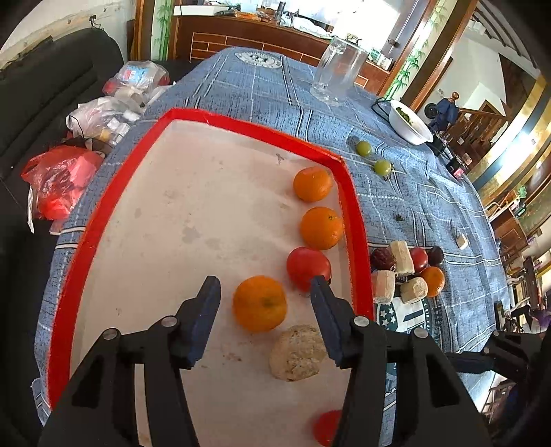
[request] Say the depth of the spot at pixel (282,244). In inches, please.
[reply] 6.8
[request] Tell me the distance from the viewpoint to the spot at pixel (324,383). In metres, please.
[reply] 0.121
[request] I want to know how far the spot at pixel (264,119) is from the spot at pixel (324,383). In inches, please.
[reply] 11.2
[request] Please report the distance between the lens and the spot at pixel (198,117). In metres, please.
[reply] 0.192
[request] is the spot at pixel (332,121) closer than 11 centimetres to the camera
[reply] no
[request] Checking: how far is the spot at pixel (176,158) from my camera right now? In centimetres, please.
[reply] 18.1
